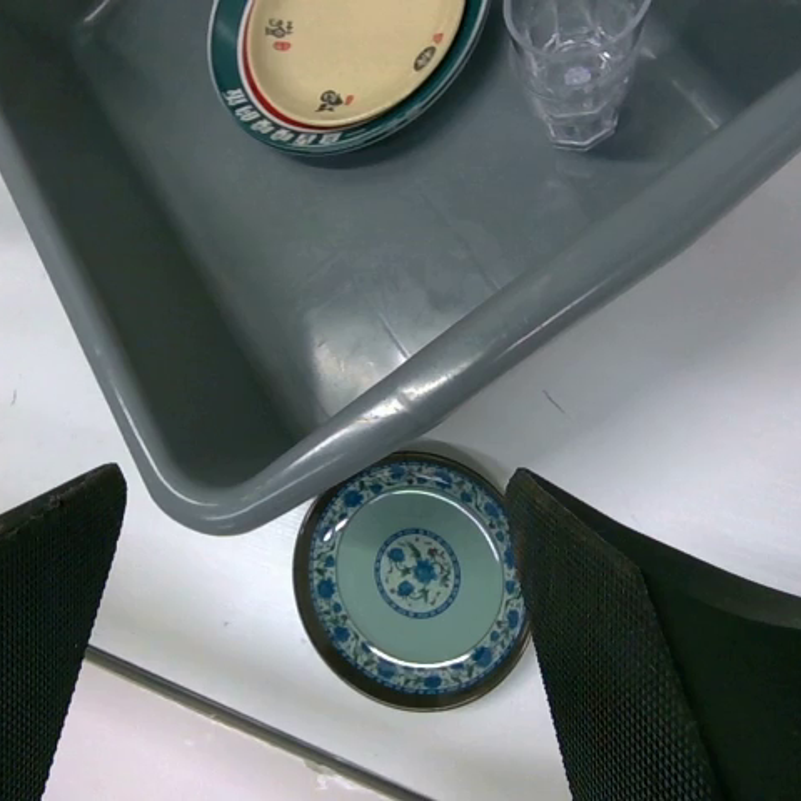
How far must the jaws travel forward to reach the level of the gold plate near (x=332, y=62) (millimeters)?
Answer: 380
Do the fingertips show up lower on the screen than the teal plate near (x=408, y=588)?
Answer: no
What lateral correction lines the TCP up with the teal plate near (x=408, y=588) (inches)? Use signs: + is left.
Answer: -1.9
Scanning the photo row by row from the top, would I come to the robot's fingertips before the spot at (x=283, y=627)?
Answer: yes
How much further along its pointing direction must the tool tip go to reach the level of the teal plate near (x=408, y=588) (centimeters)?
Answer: 8.6
